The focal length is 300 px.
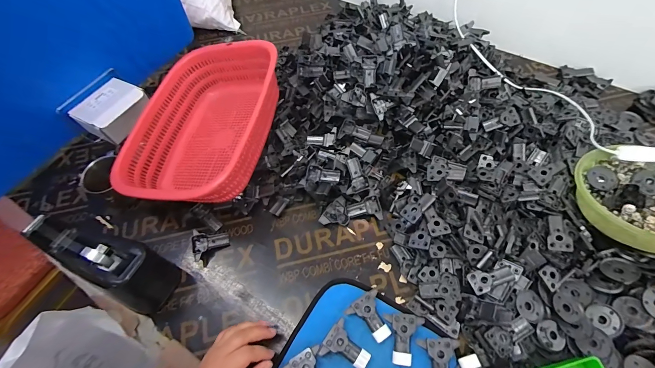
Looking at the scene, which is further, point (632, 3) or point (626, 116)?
point (626, 116)

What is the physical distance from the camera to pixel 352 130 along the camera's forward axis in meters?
0.606

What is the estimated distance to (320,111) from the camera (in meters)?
0.606

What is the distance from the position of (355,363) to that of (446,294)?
0.169m

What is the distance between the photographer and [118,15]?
55.5 centimetres

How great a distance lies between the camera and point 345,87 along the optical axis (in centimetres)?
62.1

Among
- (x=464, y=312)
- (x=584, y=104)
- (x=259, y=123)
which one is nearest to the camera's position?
(x=464, y=312)

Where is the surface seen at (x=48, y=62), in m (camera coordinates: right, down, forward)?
(-0.457, -0.200, 0.497)

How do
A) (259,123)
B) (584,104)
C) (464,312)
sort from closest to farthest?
(464,312), (259,123), (584,104)

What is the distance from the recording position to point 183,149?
0.625 meters

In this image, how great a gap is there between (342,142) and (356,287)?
0.295 m

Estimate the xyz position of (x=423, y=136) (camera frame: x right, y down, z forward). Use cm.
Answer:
(18.1, -8.9, 56.8)

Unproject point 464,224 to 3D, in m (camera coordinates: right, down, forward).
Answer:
(0.218, 0.065, 0.483)

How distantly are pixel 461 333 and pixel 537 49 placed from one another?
67.4cm

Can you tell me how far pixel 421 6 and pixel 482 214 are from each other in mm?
536

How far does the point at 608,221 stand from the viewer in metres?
0.465

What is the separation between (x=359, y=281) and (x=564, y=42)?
697 millimetres

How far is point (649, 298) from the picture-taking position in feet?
1.359

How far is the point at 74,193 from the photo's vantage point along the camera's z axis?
594 millimetres

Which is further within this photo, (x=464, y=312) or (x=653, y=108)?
(x=653, y=108)

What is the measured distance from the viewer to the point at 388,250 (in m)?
0.510

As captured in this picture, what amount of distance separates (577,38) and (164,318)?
3.184 ft

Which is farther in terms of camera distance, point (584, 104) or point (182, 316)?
point (584, 104)
